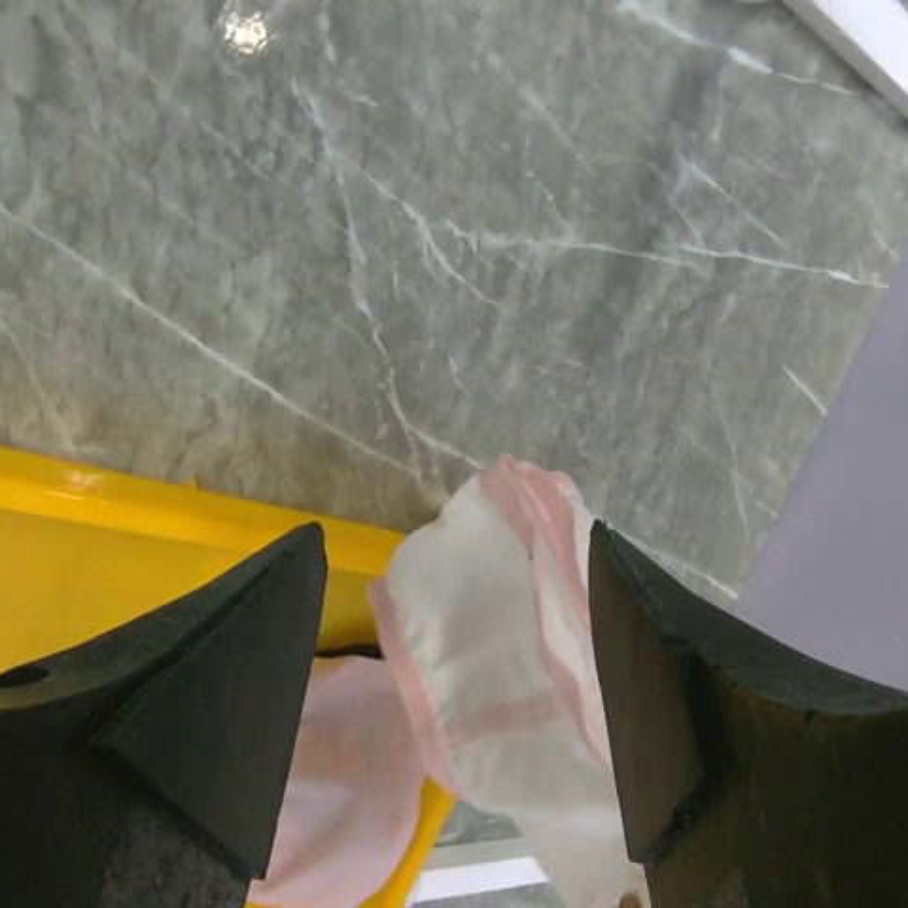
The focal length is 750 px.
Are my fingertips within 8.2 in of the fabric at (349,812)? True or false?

false

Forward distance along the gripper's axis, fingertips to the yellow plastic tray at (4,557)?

9.1 cm

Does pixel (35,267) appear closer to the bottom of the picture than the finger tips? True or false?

false

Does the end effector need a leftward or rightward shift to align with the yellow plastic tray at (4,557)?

left

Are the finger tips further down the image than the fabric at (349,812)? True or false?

false

